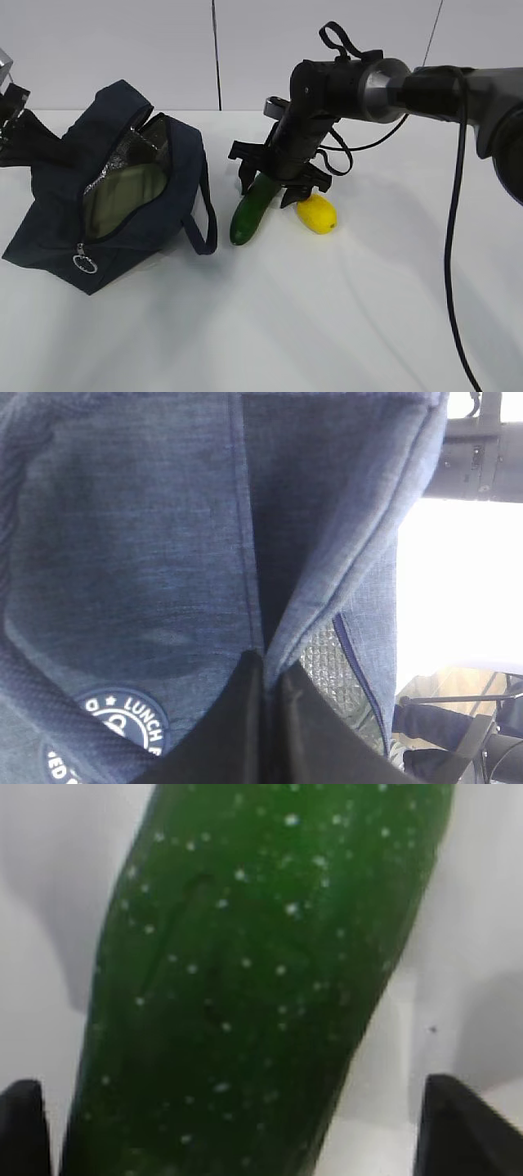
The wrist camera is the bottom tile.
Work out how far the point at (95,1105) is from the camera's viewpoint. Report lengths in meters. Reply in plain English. The point at (95,1105) lies at roughly 0.105 meters from the camera.
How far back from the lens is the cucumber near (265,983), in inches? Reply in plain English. The cucumber near (265,983) is at a depth of 3.7 inches.
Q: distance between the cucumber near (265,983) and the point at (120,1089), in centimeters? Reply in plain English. The Euclidean distance from the cucumber near (265,983) to the point at (120,1089) measures 2.5 centimeters.
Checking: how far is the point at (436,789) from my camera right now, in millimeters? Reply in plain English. The camera is separated from the point at (436,789) by 98 millimeters.
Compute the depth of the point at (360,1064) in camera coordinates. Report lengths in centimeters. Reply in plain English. The point at (360,1064) is at a depth of 13.3 centimeters.
